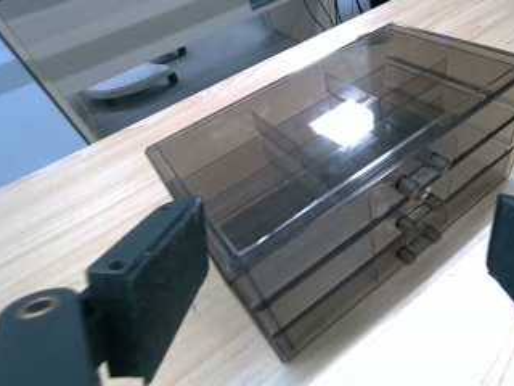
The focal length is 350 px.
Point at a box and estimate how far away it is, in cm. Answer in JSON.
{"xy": [336, 168], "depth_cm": 19.7}
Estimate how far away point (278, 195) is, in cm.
19.3
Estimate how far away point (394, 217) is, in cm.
21.0
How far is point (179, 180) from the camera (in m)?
0.205
